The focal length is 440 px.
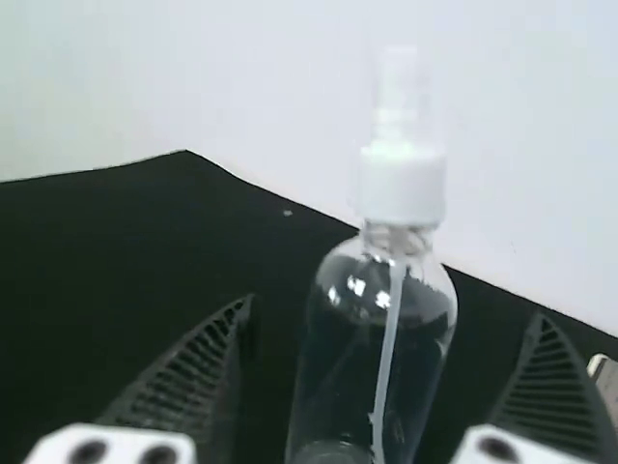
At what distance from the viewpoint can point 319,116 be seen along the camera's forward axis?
1.281ft

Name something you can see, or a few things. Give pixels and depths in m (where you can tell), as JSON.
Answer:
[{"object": "plain white wall", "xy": [192, 69], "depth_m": 0.456}, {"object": "bottle", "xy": [379, 338]}]

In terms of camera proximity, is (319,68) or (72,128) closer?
(319,68)

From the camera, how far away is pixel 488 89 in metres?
0.313

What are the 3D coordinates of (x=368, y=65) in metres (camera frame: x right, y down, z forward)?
(0.052, -0.129, 0.352)

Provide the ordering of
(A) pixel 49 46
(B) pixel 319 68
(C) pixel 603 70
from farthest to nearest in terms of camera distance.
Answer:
1. (A) pixel 49 46
2. (B) pixel 319 68
3. (C) pixel 603 70

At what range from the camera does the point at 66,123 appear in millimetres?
641

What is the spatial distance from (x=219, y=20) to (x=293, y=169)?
0.507 ft

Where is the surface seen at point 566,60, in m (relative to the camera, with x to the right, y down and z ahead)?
(0.167, -0.106, 0.280)

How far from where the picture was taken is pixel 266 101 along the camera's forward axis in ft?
1.362

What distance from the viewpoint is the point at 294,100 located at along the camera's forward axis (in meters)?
0.398

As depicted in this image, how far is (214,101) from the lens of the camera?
0.452 m

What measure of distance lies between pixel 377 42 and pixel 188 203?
0.199m

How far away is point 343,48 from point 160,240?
0.683ft

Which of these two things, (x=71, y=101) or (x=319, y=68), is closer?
(x=319, y=68)

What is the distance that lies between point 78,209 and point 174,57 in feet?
0.701

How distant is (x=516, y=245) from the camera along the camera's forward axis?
333 mm

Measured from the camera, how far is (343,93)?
371 millimetres
